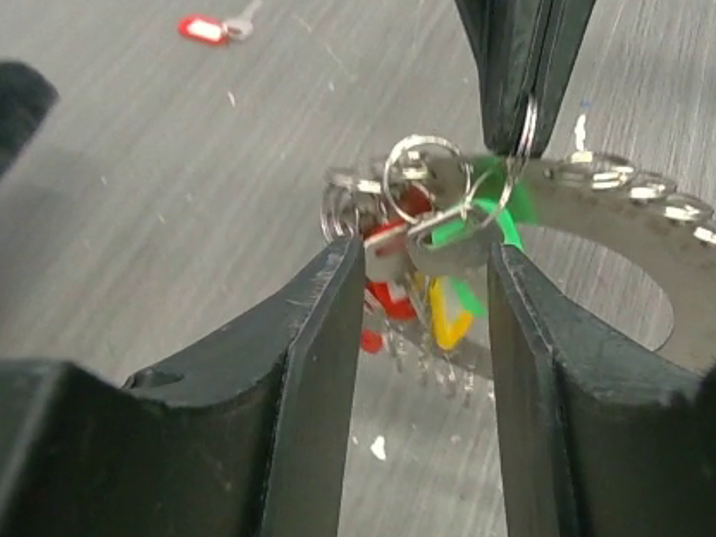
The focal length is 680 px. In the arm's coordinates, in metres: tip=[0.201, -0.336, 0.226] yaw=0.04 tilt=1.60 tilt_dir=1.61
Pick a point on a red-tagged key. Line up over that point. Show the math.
Red-tagged key: at (209, 30)
Where the gripper would land: (460, 511)
Gap right in the image: about -0.191 m
Gap up in the image: about 0.349 m
Image right, in the arm's axes = (cos(yaw), sin(yaw)) = (cos(0.04), sin(0.04)) = (0.999, 0.040)
Image up, in the arm's axes = (-sin(yaw), cos(yaw)) = (-0.040, 0.999)
Move = gap right * image right + gap up * image up = -0.191 * (0.999, 0.040) + 0.349 * (-0.040, 0.999) = (-0.205, 0.341) m
New position = tip + move = (0.201, -0.336) + (-0.205, 0.341) = (-0.004, 0.005) m
Length of the move = sqrt((-0.205)^2 + 0.341^2) = 0.398 m
Lined up to begin with (within 0.02 m)? 0.398 >= 0.02, so no
